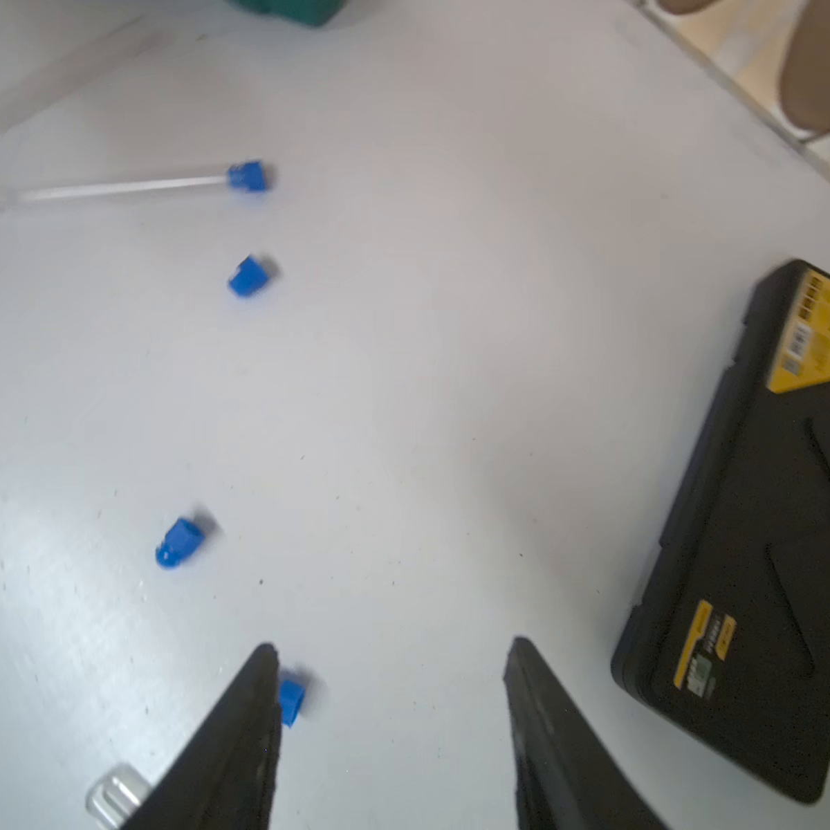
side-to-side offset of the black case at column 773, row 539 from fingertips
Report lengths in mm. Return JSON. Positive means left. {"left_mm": -198}
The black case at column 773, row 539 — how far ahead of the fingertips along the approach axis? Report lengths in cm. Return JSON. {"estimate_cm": 12.3}
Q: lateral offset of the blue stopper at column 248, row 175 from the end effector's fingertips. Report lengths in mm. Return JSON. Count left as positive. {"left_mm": 87}
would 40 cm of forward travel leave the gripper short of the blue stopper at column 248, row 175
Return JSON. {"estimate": false}
